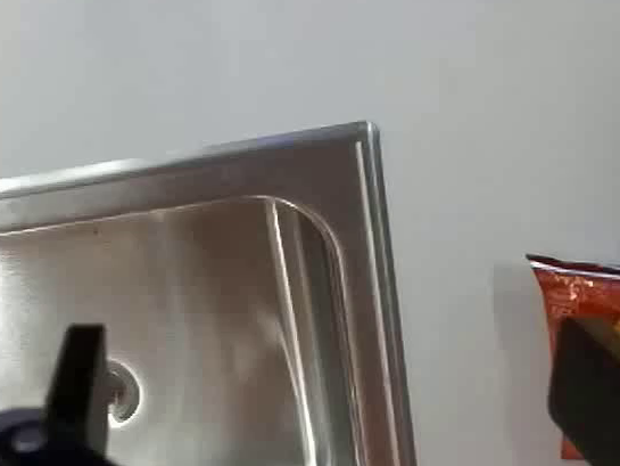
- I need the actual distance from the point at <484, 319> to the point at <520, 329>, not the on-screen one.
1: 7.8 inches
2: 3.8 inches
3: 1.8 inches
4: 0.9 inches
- 4: 0.9 inches
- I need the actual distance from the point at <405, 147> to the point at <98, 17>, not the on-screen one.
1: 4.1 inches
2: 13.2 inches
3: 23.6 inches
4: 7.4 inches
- 4: 7.4 inches
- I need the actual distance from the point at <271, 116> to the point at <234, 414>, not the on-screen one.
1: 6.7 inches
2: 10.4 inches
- 2: 10.4 inches
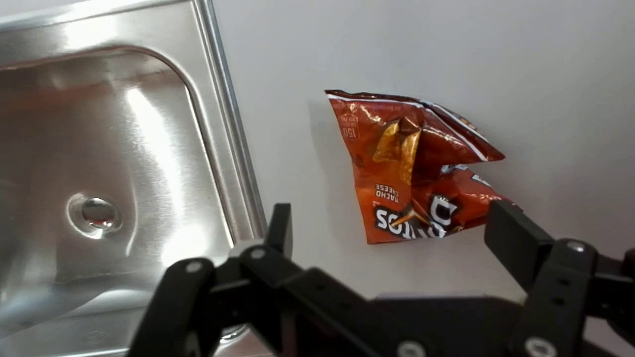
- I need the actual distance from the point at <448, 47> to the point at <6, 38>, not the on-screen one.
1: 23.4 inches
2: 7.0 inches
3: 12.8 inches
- 3: 12.8 inches
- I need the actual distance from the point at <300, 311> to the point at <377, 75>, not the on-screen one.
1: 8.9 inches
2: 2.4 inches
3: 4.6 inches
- 1: 8.9 inches
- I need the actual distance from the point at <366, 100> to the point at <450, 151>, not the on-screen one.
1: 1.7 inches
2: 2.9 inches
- 2: 2.9 inches
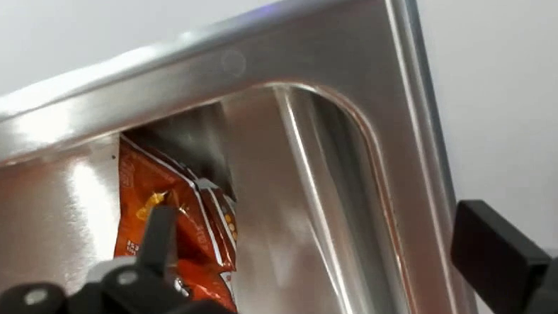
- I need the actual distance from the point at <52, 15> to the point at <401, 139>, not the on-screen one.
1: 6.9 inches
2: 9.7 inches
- 1: 6.9 inches
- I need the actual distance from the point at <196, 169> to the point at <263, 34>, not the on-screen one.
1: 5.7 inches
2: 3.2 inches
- 1: 5.7 inches
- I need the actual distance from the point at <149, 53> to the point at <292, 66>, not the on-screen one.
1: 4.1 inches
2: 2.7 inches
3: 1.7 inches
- 2: 2.7 inches
